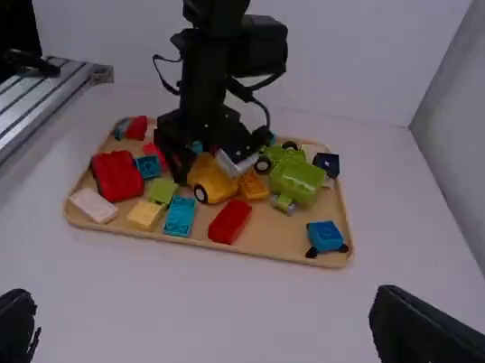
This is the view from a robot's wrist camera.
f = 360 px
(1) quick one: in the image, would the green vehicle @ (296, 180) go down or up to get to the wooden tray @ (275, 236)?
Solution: down
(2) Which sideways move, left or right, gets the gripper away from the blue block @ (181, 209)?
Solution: right
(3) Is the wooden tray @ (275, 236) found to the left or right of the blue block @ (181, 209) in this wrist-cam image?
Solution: right
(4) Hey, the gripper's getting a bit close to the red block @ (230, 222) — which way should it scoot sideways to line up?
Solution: right
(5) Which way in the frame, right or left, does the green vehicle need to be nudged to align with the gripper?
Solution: left
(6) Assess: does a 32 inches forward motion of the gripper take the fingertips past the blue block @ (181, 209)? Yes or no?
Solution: yes
